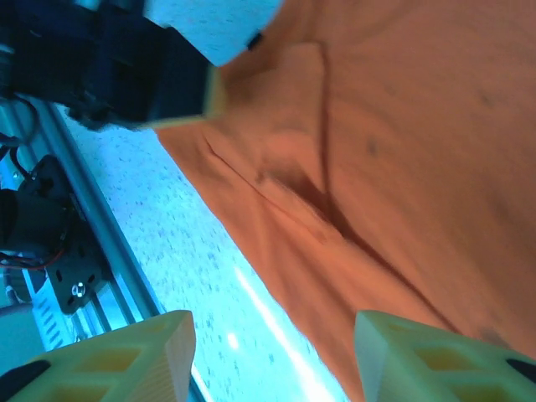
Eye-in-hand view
Q1. Find the left/right offset of the rail at x=112, y=230 relative to the tips of the gripper. Report lengths in meters.
A1. 0.170 to the left

Q2. How far does the arm still need to advance before the fingertips are even with the rail at x=112, y=230, in meters?
A2. 0.231

